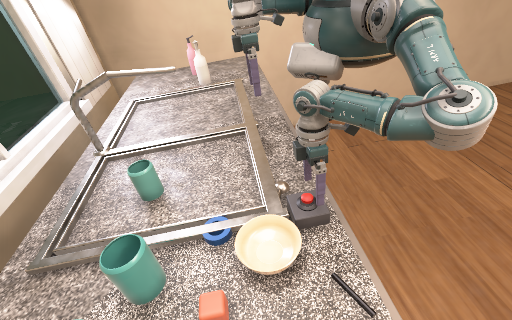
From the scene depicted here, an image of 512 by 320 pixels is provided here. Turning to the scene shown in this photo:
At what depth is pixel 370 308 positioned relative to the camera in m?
0.480

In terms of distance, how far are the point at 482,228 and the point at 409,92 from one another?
5.635 feet

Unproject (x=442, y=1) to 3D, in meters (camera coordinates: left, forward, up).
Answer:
(-1.664, 2.323, 1.414)

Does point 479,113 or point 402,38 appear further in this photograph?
point 402,38

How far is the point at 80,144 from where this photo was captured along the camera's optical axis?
1.657m

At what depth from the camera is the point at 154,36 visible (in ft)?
7.025

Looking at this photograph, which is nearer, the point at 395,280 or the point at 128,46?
the point at 395,280

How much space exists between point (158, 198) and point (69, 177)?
0.436 m

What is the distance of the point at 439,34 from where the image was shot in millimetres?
410

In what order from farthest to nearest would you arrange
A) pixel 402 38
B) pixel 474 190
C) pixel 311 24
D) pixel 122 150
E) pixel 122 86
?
pixel 122 86
pixel 474 190
pixel 122 150
pixel 311 24
pixel 402 38

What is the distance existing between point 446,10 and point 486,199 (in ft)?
5.779

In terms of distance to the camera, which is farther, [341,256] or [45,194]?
[45,194]

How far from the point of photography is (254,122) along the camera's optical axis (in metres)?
1.082

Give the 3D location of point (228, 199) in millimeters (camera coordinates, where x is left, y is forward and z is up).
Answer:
(82, 775, -118)

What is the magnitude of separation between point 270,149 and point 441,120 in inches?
25.10

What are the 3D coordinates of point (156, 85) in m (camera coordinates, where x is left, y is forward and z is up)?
(0.658, 1.722, 0.493)

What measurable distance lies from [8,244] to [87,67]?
1105 millimetres

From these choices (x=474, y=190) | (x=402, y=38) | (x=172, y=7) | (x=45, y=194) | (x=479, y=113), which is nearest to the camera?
(x=479, y=113)

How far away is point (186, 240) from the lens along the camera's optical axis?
26.09 inches

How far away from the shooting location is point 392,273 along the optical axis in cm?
142.6

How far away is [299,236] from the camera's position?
57.9 cm

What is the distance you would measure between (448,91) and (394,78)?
2.721m

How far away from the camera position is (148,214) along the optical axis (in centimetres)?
77.1
